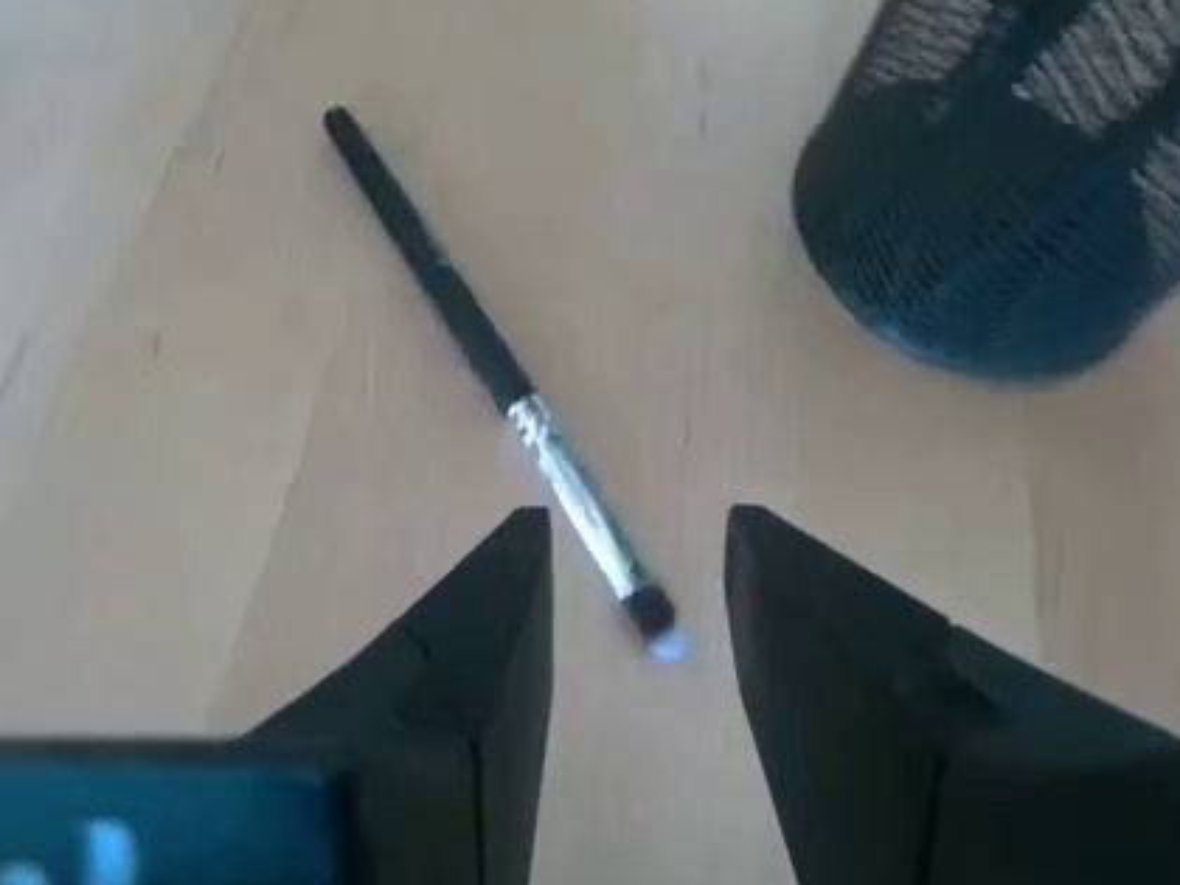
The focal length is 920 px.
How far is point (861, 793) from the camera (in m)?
0.07
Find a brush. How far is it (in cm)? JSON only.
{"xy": [493, 361], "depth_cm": 17.8}
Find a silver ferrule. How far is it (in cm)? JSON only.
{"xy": [574, 487], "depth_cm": 16.9}
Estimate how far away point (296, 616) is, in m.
0.16
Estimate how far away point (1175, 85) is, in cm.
12.9
